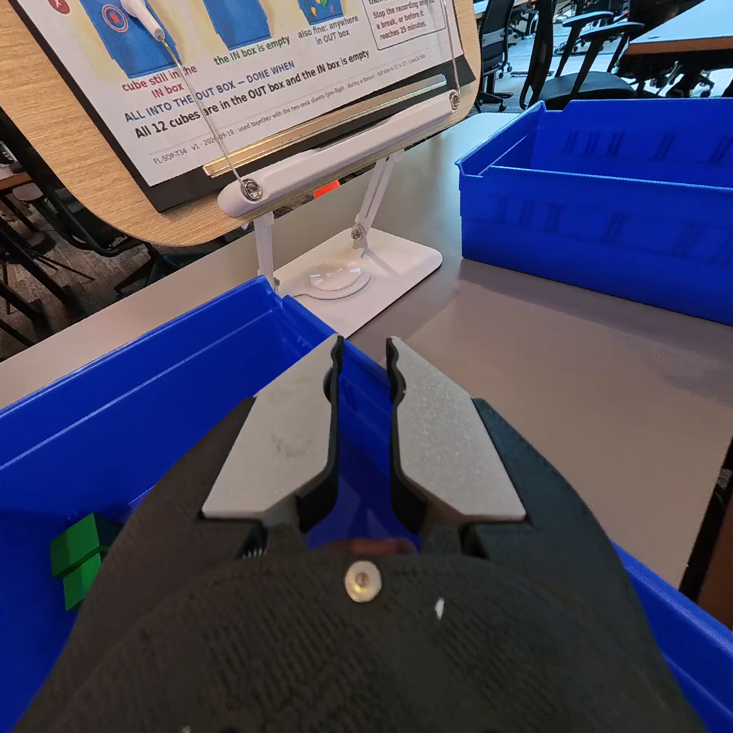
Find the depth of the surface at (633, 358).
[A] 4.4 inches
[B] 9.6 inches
B
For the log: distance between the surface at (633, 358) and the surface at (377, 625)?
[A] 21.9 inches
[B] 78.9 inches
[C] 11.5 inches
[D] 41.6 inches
C
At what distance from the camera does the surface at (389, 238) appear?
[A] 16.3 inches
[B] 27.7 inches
A
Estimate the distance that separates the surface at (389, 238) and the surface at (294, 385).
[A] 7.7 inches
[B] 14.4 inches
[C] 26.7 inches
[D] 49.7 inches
B
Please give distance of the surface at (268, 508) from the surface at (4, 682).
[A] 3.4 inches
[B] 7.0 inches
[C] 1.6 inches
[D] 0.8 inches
B
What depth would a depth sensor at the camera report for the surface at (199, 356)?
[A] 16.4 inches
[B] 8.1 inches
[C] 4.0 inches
B
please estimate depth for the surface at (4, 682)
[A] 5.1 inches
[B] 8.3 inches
A
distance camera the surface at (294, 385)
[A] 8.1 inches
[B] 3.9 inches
B
